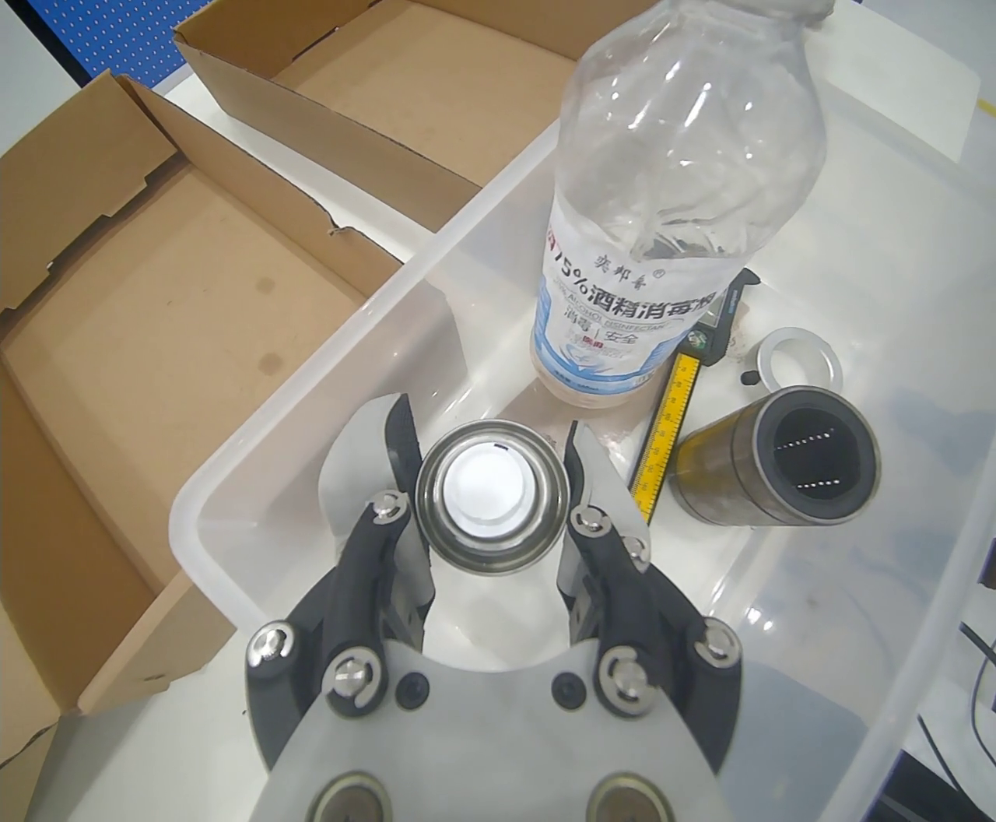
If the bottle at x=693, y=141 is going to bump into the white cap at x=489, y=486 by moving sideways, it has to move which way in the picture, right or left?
left
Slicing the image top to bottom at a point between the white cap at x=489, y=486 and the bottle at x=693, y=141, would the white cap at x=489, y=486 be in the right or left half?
left
